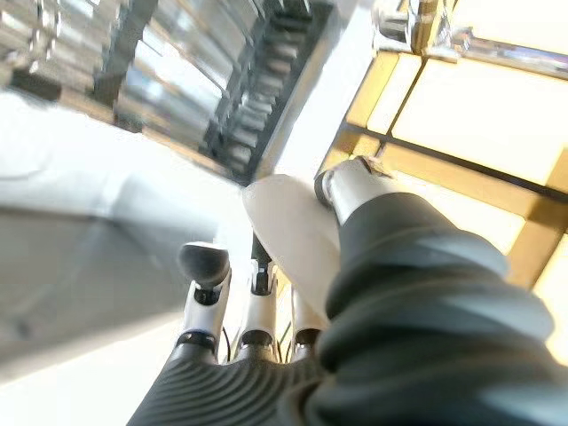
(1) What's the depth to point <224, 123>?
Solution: 284 mm
